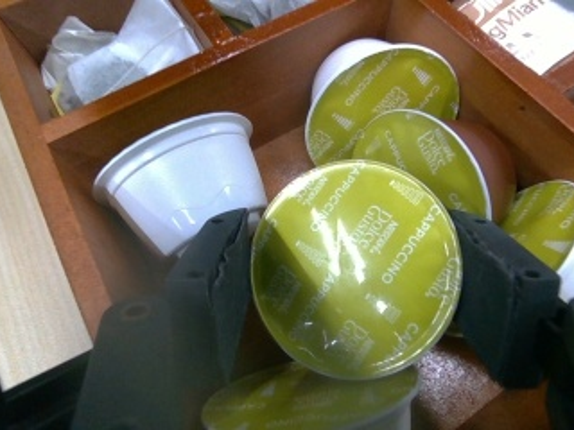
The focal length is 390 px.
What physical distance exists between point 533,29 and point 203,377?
0.15 metres

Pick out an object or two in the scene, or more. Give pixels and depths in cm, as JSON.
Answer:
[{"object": "green-topped coffee capsule", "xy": [356, 267], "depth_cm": 8.1}, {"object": "white capsule", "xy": [174, 180], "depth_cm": 10.8}]

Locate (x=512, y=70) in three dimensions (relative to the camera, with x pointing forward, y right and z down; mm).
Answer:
(107, 64, -41)

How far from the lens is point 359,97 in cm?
12.1

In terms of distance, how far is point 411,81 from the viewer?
0.12 metres

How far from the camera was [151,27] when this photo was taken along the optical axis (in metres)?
0.14

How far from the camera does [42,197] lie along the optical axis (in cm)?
10.0

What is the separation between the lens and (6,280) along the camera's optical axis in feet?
0.49

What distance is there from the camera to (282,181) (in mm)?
154

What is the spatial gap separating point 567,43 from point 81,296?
0.16 metres

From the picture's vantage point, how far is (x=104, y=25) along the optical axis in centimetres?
15.1

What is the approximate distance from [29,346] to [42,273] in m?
0.03

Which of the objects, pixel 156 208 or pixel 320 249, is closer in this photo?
pixel 320 249

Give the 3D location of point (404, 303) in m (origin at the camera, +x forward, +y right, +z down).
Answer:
(0.078, 0.024, 0.018)

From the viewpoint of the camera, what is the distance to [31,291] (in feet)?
0.48

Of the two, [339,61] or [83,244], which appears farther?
[339,61]

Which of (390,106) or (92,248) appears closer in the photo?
(92,248)

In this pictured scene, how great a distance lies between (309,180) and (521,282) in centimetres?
4.6
